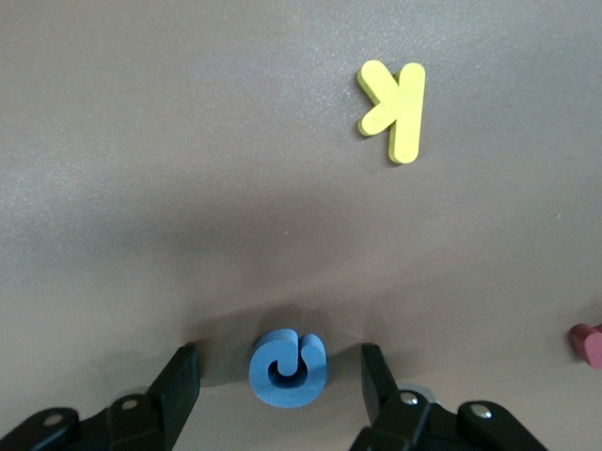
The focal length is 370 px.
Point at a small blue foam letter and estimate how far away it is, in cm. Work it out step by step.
Position in the image: (287, 381)
Opposite edges: (288, 329), (288, 407)
Size in the image = 407 − 329 = 78 px
True size ≈ 3.2 cm
Distance from the camera = focal length × true size / size in the image = 370 × 3.2 / 78 = 15.2 cm
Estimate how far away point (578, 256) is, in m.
0.144
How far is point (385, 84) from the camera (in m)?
0.122
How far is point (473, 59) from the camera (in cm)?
12.8
